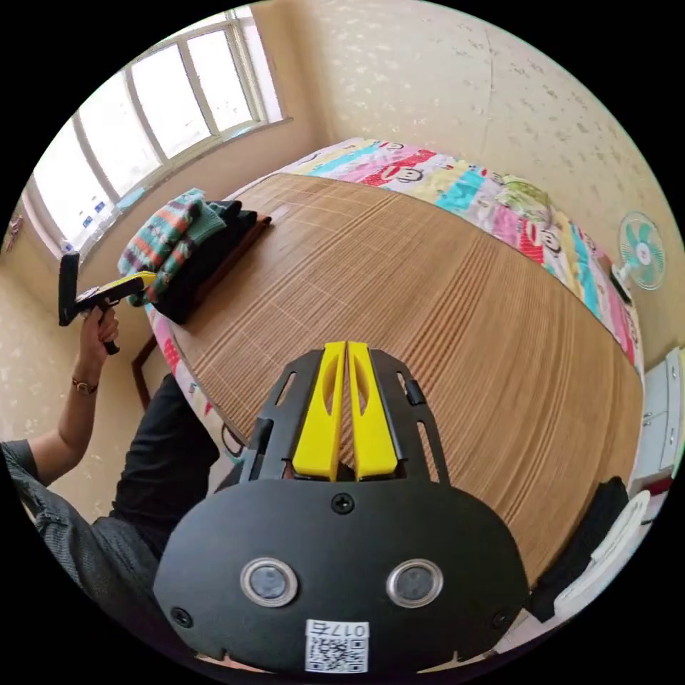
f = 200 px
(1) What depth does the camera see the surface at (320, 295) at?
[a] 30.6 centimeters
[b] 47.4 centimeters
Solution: b
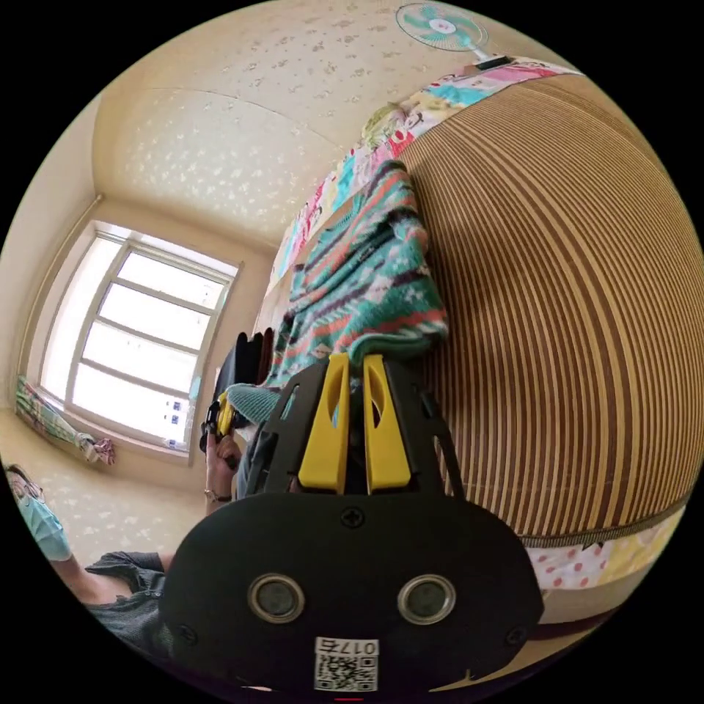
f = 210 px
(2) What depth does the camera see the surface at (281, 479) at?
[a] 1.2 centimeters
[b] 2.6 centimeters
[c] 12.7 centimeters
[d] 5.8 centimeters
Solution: d
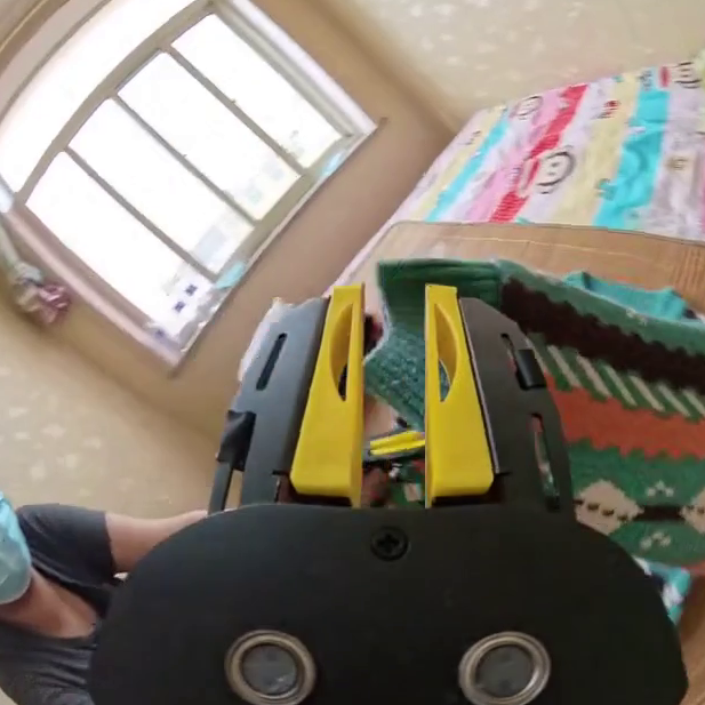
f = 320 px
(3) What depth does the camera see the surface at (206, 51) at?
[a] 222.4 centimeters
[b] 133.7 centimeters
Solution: b
